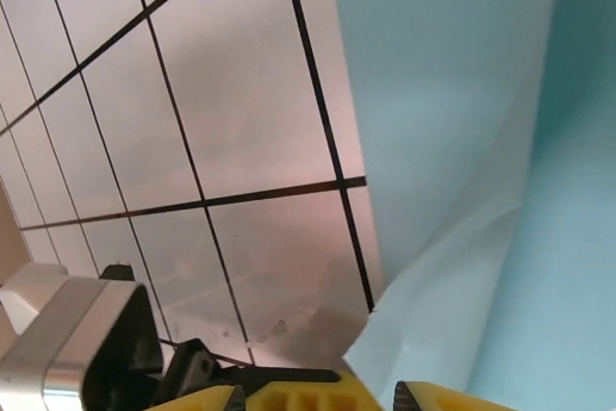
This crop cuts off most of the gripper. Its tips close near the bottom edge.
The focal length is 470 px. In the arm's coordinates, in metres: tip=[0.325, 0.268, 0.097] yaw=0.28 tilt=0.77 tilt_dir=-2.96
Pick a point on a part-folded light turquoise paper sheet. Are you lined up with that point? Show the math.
Part-folded light turquoise paper sheet: at (539, 299)
Where the gripper would land if it went straight down: (499, 266)
Offset right in the picture ≈ 0.013 m
Offset up in the picture ≈ -0.008 m
Picture right, in the arm's axes = (cos(yaw), sin(yaw)) = (cos(0.28), sin(0.28)) = (0.961, 0.276)
Picture up, in the arm's axes = (-sin(yaw), cos(yaw)) = (-0.276, 0.961)
Move = offset right × picture right + offset up × picture up = 0.013 × (0.961, 0.276) + (-0.008) × (-0.276, 0.961) = (0.015, -0.004) m
New position = tip + move = (0.325, 0.268) + (0.015, -0.004) = (0.340, 0.264) m
Distance to move = √(0.015² + (-0.004)²) = 0.016 m
Lined up (within 0.02 m)? 0.016 < 0.02, so yes
